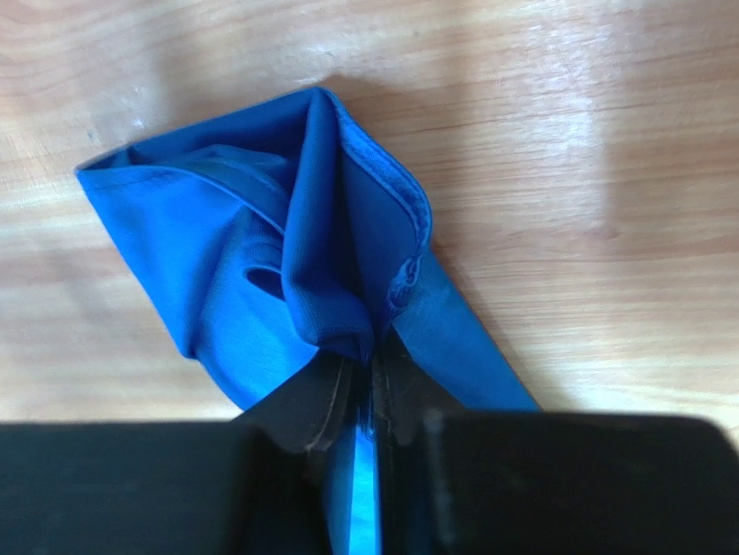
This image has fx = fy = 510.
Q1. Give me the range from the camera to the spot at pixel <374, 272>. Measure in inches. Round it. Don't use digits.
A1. Six inches

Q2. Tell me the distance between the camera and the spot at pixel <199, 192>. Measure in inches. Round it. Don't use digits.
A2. Six inches

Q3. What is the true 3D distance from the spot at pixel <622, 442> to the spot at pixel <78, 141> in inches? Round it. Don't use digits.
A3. Seven inches

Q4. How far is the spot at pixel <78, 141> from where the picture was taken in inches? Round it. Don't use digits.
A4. Six inches

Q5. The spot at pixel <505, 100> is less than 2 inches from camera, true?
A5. No

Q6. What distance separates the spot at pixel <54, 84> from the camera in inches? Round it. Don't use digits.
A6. Six inches

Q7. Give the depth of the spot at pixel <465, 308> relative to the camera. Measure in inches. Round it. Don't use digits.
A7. Seven inches

